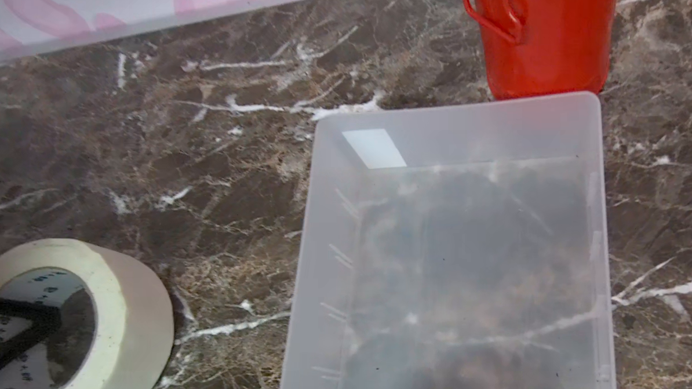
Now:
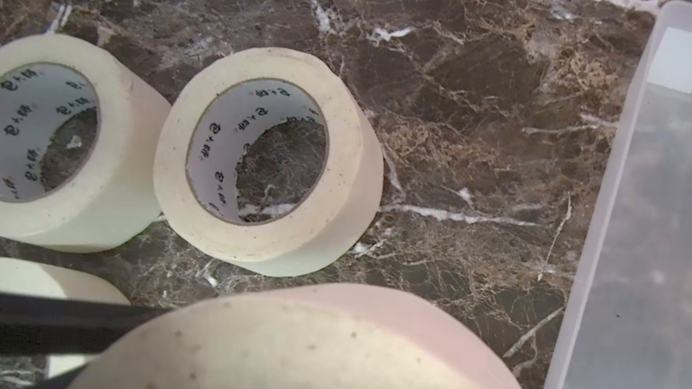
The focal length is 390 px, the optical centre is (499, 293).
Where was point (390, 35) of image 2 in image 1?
[173, 199]
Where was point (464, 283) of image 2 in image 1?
[254, 381]
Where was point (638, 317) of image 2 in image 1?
[401, 359]
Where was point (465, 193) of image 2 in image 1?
[245, 304]
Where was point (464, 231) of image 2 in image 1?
[249, 335]
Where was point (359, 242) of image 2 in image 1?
[163, 376]
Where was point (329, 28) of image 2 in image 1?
[125, 210]
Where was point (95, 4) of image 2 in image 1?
out of view
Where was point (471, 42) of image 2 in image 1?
[236, 182]
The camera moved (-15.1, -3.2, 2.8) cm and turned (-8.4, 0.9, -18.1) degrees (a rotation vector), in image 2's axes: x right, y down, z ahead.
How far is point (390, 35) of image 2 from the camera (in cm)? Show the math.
Match in image 1: (173, 199)
Lens distortion: small, but non-square pixels can throw off triangulation
Depth ≈ 25.9 cm
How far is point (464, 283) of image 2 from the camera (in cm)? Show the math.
Match in image 1: (254, 381)
Lens distortion: small
With the camera's turn undone = (254, 381) rotated by (8.4, -0.9, 18.1) degrees = (241, 243)
Disparity in x = 241 − 464 = -223 px
Pixels from centre = 241 − 499 = -258 px
Depth = (focal length × move right − pixels from centre × move ahead) ÷ disparity = (390 × (-15.1) − (-258) × 2.8) ÷ (-223) = (-5889 − (-722.4)) ÷ (-223) = -5166.6 ÷ (-223) = 23.2 cm
